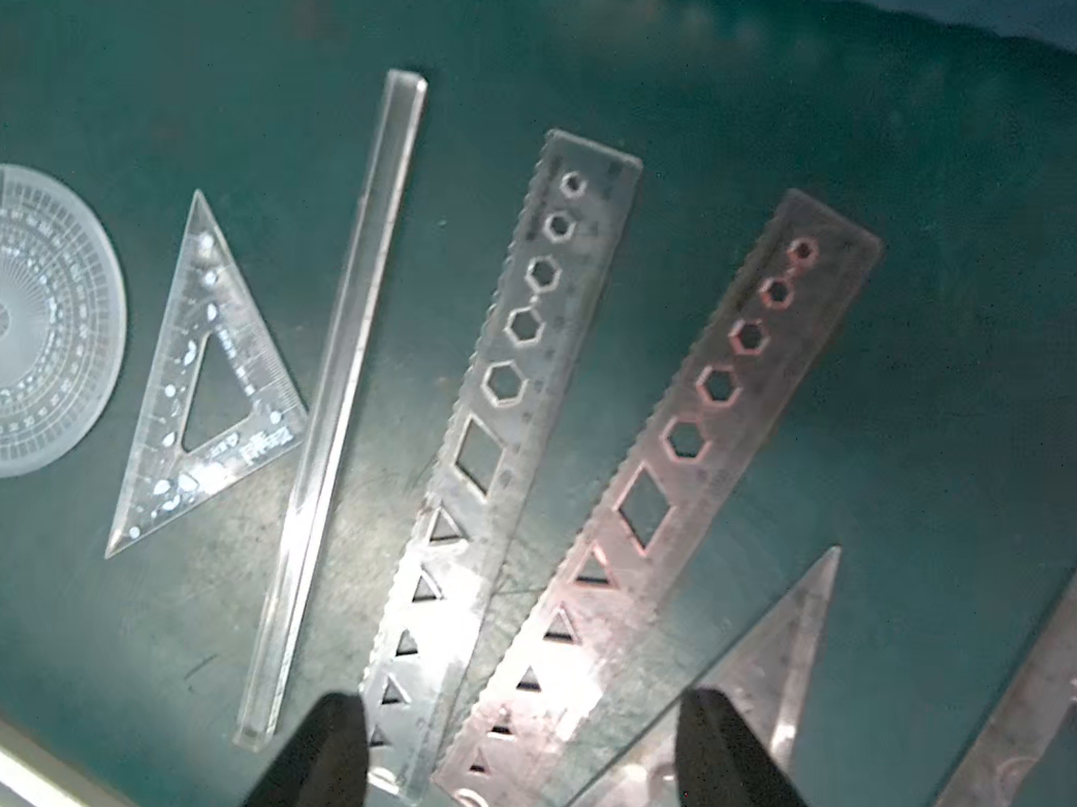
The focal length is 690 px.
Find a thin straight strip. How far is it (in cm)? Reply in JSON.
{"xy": [338, 408], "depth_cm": 23.8}
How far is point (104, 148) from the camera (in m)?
0.25
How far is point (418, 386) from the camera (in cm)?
23.4
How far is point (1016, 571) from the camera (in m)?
0.20
